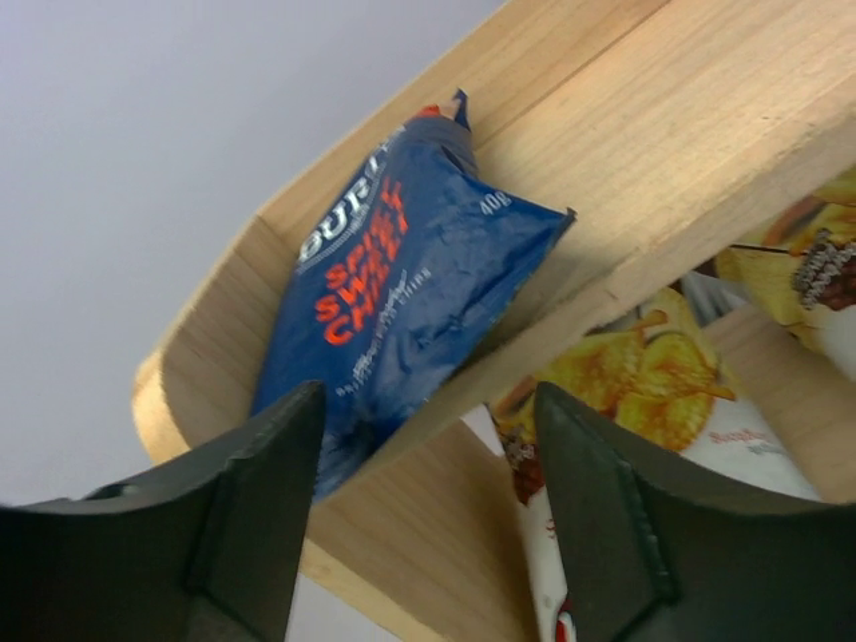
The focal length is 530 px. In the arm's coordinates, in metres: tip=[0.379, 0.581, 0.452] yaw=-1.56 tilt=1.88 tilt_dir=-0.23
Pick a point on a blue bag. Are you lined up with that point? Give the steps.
Blue bag: pixel (420, 253)
Where the gripper would land, going straight down: (427, 394)
Offset right in the picture ≈ 0.021 m
Offset up in the picture ≈ 0.014 m
Picture right, in the arm's axes = (cos(yaw), sin(yaw)) = (cos(-1.56), sin(-1.56)) = (0.011, -1.000)
Picture up, in the arm's axes = (-sin(yaw), cos(yaw)) = (1.000, 0.011)
Move = offset right × picture right + offset up × picture up = 0.021 × (0.011, -1.000) + 0.014 × (1.000, 0.011) = (0.014, -0.021) m
Goal = tip + move = (0.379, 0.581) + (0.014, -0.021) = (0.393, 0.560) m
Length of the move = √(0.014² + (-0.021)²) = 0.025 m
Lined up (within 0.02 m)? 0.025 ≥ 0.02, so no
